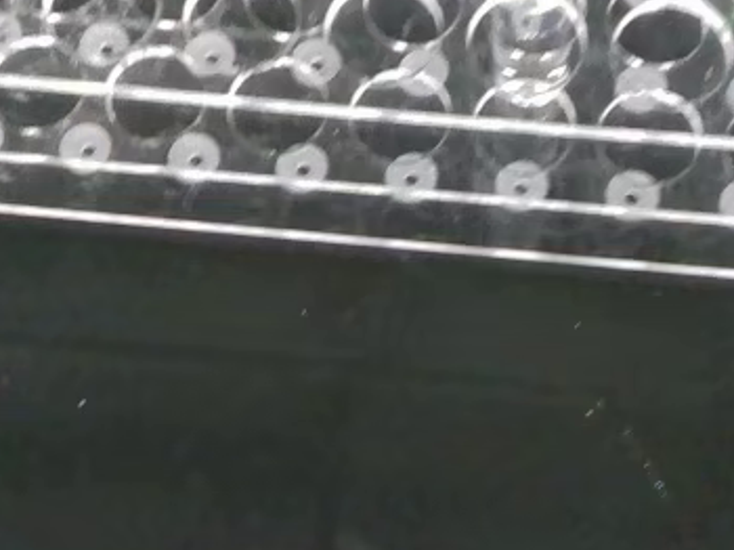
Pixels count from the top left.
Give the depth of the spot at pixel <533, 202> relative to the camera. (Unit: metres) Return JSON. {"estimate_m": 0.274}
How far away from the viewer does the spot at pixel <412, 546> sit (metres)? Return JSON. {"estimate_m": 0.258}
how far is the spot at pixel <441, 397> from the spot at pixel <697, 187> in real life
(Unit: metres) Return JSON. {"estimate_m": 0.071}
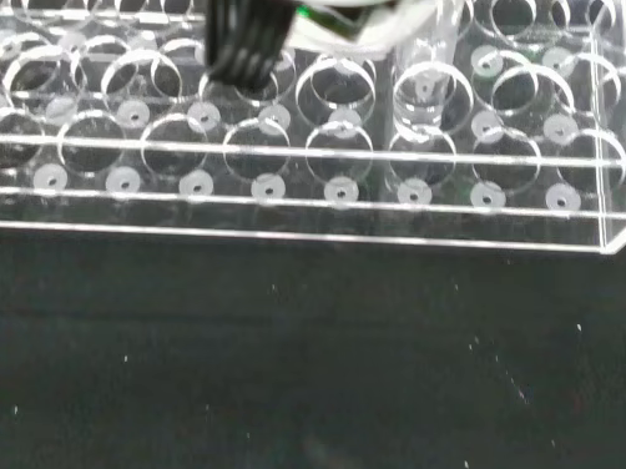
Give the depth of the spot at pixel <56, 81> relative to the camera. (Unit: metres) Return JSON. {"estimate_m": 0.266}
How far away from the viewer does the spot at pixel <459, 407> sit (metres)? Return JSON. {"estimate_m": 0.230}
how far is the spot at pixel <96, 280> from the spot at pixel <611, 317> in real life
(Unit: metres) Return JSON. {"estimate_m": 0.163}
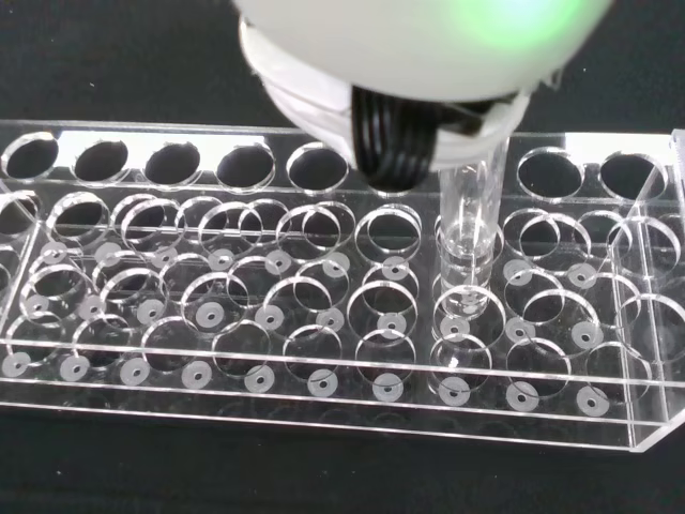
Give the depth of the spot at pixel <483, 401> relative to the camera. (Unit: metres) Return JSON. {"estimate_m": 0.235}
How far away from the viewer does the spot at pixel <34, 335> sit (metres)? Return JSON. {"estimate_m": 0.259}
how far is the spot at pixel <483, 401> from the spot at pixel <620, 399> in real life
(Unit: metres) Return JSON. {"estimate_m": 0.047}
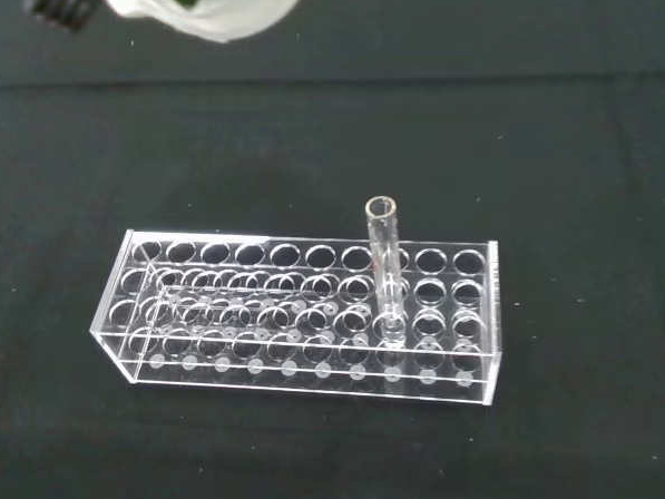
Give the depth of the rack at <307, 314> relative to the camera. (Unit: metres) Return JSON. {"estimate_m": 0.475}
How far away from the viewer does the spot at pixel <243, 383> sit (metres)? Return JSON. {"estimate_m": 0.470}
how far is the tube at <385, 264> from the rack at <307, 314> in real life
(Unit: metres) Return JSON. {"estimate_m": 0.106}
